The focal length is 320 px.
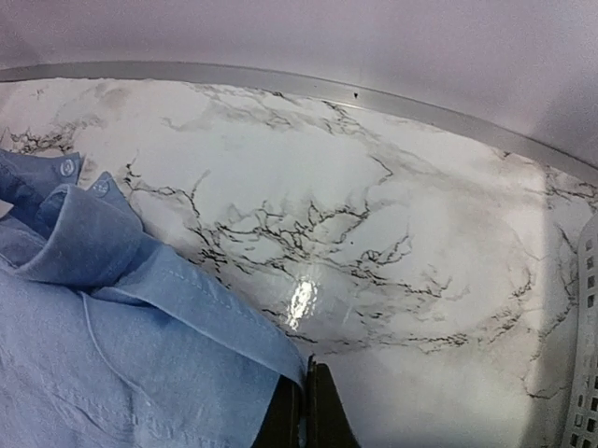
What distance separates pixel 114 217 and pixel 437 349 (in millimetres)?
166

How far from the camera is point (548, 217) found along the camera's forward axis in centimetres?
15.3

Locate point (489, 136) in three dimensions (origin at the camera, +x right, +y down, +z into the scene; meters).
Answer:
(0.129, -0.055, 0.178)

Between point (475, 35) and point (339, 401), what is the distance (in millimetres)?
182

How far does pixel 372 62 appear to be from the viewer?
183mm

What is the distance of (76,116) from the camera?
0.21m

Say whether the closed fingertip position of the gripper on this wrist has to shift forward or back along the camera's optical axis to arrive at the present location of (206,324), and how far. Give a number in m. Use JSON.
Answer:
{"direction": "forward", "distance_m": 0.024}

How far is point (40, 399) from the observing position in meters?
0.12

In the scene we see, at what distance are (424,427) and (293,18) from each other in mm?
233

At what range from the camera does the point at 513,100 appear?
16.4 cm

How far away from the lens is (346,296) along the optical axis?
0.488 feet

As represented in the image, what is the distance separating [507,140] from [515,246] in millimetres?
77

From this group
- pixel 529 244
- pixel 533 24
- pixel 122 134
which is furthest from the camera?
pixel 122 134

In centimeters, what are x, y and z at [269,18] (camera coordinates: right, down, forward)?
(-1.3, -12.5, 17.0)

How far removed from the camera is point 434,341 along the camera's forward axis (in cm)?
13.8

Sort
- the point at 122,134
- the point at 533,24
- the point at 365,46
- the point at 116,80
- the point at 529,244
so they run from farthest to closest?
the point at 116,80, the point at 122,134, the point at 365,46, the point at 529,244, the point at 533,24

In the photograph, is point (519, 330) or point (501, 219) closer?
point (519, 330)

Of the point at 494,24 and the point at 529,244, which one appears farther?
the point at 529,244

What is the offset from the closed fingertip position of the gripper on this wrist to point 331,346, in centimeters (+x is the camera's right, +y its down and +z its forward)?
(1.7, 0.7, 4.8)

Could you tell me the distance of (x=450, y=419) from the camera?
12.3cm

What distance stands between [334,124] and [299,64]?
2.29 inches

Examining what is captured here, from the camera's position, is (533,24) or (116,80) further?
(116,80)

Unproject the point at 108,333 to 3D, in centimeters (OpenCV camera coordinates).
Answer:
(-8.3, 5.1, 12.4)

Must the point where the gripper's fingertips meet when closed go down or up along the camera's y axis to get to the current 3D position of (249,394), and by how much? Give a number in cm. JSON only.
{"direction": "down", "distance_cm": 2.0}

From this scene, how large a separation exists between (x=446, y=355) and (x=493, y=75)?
0.530 feet

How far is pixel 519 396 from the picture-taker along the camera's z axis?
12.2 cm

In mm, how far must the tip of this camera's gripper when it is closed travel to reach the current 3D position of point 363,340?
58
